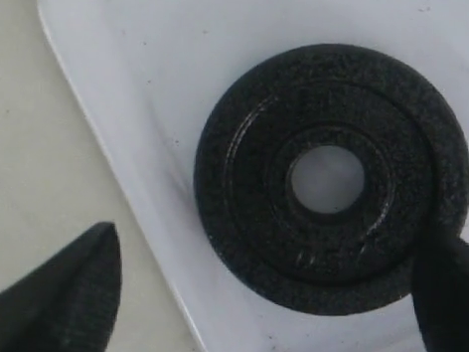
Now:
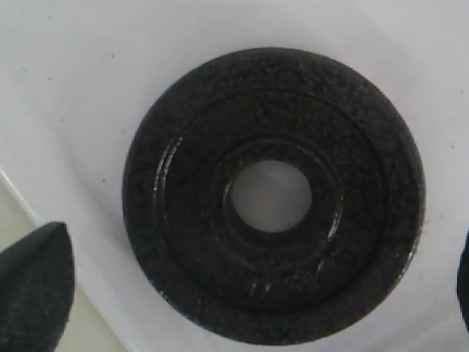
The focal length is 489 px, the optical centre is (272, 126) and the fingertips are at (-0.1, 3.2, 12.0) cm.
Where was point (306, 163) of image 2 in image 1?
[368, 153]
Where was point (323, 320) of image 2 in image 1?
[359, 298]
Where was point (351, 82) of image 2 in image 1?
[421, 86]
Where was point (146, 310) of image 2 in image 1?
[197, 264]
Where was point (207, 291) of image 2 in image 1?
[257, 254]
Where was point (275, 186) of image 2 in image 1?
[331, 171]
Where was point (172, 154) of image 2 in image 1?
[247, 127]
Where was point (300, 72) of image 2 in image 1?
[377, 71]
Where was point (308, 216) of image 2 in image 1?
[357, 203]
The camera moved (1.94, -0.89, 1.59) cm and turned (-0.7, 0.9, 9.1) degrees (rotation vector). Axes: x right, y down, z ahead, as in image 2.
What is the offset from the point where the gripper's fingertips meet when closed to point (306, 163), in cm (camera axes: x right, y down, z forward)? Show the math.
In image 1: (368, 153)
Lens distortion: small
Corrected for the turn = (368, 153) rotated by (0.7, -0.9, -9.1) degrees = (363, 132)
Disparity in x = 363 - 306 = 57 px
Pixels from centre = 363 - 272 = 91 px
Depth = (focal length · move right - pixels from centre · move ahead) / disparity = (489 · 1.94 - 91 · 1.59) / 57 = (948.66 - 144.69) / 57 = 803.97 / 57 = 14.1 cm
Right of the camera = (x - centre x) · depth / focal length = (306 - 272) · 14.1 / 489 = 1.0 cm
Down from the camera = (y - centre y) · depth / focal length = (163 - 126) · 14.1 / 489 = 1.1 cm
From the fingertips = (right, down, depth) - fingertips = (1.0, 1.1, 14.1) - (-0.1, 3.2, 12.0) = (1.1, -2.1, 2.1) cm
Between the fingers? no
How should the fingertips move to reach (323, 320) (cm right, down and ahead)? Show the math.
In image 1: (359, 298)
Lens distortion: small
Corrected for the turn = (359, 298) rotated by (0.7, -0.9, -9.1) degrees = (376, 276)
Disparity in x = 376 - 323 = 53 px
Pixels from centre = 376 - 272 = 104 px
Depth = (focal length · move right - pixels from centre · move ahead) / disparity = (489 · 1.94 - 104 · 1.59) / 53 = (948.66 - 165.36) / 53 = 783.3 / 53 = 14.8 cm
Right of the camera = (x - centre x) · depth / focal length = (323 - 272) · 14.8 / 489 = 1.5 cm
Down from the camera = (y - centre y) · depth / focal length = (320 - 126) · 14.8 / 489 = 5.9 cm
From the fingertips = (right, down, depth) - fingertips = (1.5, 5.9, 14.8) - (-0.1, 3.2, 12.0) = (1.6, 2.7, 2.8) cm
Between the fingers? no
